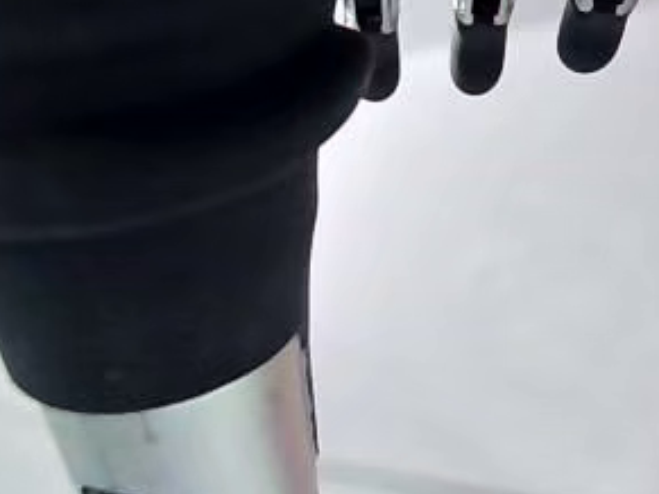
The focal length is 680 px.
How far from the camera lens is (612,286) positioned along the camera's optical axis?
0.59 meters

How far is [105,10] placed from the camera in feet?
0.16

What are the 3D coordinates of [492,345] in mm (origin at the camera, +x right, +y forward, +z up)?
(145, 599, -86)

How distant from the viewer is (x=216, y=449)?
7.1 cm

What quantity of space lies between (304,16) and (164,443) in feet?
0.14

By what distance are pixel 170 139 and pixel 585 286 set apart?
600mm

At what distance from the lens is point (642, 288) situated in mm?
575

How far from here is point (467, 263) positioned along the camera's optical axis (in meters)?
0.67

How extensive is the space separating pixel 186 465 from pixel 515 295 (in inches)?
23.09

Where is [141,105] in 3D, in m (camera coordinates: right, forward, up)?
(-0.015, 0.054, 0.011)

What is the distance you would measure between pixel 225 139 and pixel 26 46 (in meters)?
0.02

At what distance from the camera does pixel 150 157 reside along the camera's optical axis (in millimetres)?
54

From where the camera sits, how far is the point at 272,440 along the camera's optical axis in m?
0.07

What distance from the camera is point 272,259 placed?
6.5cm

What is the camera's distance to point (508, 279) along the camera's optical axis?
0.64m

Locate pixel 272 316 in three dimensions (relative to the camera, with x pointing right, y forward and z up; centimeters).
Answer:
(-0.5, 6.9, -0.7)
